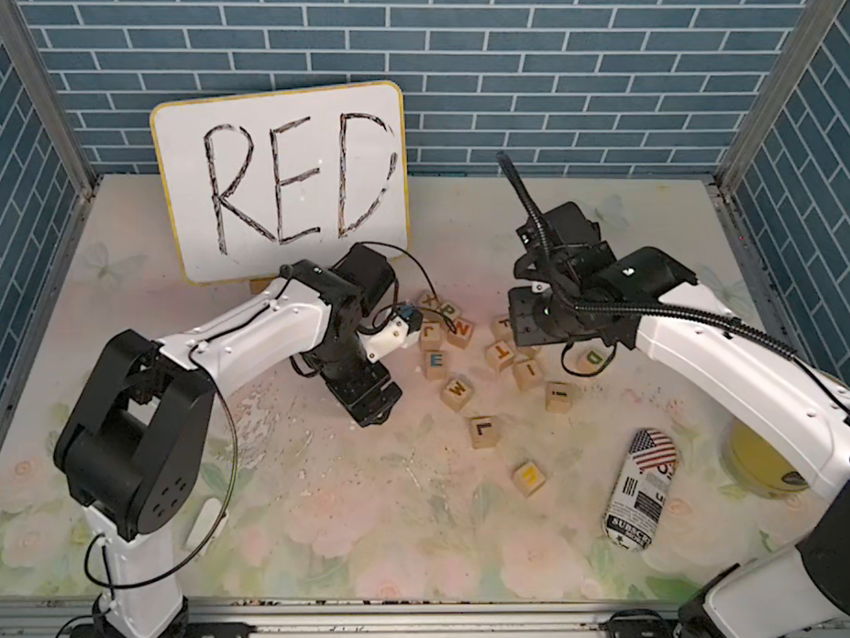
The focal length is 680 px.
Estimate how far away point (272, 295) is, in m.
0.628
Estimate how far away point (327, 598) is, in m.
0.813
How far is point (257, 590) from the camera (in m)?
0.803
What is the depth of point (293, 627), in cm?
78.7
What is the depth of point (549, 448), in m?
0.918
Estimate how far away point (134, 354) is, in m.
0.504
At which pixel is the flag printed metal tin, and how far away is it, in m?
(652, 458), 0.876 m
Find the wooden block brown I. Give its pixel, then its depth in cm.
(527, 373), 96.0 cm
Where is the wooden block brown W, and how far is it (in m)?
(457, 391), 0.937 m
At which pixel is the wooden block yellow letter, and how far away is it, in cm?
(527, 478), 85.8 cm
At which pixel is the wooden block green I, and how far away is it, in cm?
(559, 394), 93.7 cm
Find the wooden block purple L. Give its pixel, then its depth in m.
(484, 431), 0.897 m
